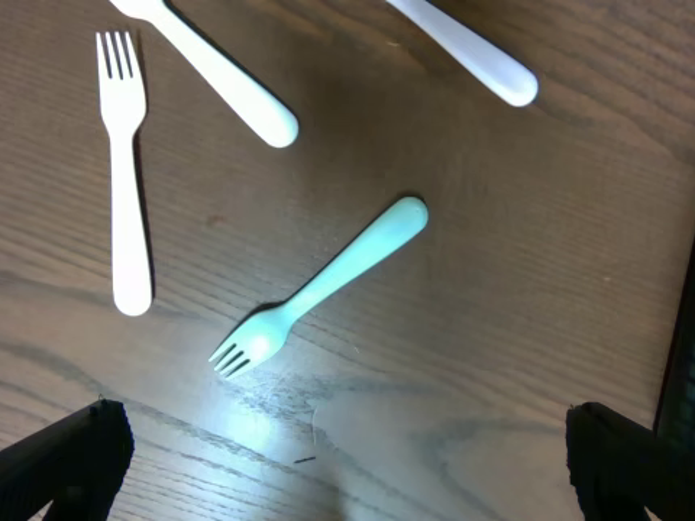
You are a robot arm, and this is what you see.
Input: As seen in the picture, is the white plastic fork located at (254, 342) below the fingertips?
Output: no
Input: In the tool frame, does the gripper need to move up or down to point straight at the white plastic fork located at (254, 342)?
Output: down
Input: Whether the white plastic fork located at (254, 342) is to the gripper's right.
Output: no
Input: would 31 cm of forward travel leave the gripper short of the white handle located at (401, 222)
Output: no
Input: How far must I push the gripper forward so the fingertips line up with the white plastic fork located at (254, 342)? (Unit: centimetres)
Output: 15.6 cm
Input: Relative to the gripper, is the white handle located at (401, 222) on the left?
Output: no
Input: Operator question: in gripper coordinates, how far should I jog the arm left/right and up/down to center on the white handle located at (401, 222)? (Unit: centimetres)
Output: right: 3.6 cm, then down: 3.0 cm
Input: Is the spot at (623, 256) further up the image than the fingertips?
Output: yes
